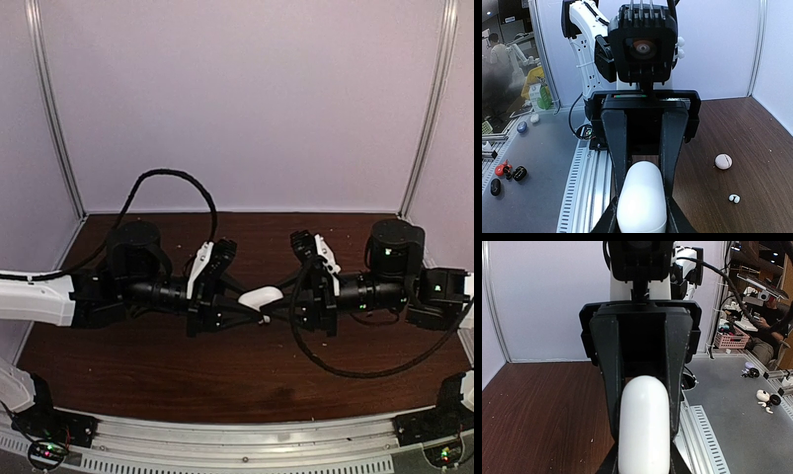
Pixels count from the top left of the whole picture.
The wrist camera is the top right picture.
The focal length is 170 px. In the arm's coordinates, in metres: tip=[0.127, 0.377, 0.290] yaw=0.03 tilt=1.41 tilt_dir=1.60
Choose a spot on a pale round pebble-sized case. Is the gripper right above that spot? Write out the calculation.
Pale round pebble-sized case: pixel (723, 160)
Going straight down, the gripper lands at: (642, 203)
Error right in the image: about 0.219 m
Error up in the image: about 0.230 m
Image right, in the arm's axes = (cos(yaw), sin(yaw)) = (cos(0.03), sin(0.03)) = (1.000, 0.030)
Image up, in the arm's axes = (-sin(yaw), cos(yaw)) = (-0.030, 1.000)
Move = error right * image right + error up * image up = 0.219 * (1.000, 0.030) + 0.230 * (-0.030, 1.000) = (0.212, 0.237) m
Goal = tip + move = (0.127, 0.377) + (0.212, 0.237) = (0.339, 0.614) m
Length of the move = sqrt(0.212^2 + 0.237^2) = 0.318 m
Lined up (within 0.02 m)? 0.318 >= 0.02, so no
